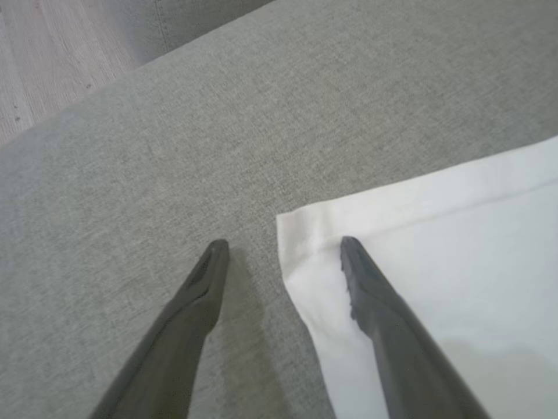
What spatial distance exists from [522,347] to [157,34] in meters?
0.361

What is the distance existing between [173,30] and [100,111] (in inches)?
7.72

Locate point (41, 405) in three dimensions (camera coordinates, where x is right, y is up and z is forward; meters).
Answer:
(-0.082, -0.068, 0.092)

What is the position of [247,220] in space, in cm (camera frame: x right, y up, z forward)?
(-1.2, -0.4, 10.6)

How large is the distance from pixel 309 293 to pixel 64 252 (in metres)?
0.096

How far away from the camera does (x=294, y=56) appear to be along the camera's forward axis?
0.133 metres

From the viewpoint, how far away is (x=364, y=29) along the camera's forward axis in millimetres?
136

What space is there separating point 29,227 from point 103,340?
6.0 centimetres

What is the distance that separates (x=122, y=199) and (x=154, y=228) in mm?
20

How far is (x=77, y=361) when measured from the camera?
0.095 m

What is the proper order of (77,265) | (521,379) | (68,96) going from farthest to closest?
(68,96) → (77,265) → (521,379)

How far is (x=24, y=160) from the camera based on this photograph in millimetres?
132

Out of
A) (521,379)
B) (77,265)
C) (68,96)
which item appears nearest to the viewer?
(521,379)

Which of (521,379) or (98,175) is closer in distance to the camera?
(521,379)

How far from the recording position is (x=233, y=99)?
12.7 centimetres

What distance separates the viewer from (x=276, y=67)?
132mm

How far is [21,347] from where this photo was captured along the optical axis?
0.323ft

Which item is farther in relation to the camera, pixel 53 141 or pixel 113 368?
pixel 53 141

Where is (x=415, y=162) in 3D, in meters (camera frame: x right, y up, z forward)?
(0.052, 0.018, 0.108)

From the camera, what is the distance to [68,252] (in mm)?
109

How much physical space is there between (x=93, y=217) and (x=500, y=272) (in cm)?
15.4

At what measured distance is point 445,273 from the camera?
0.097 metres
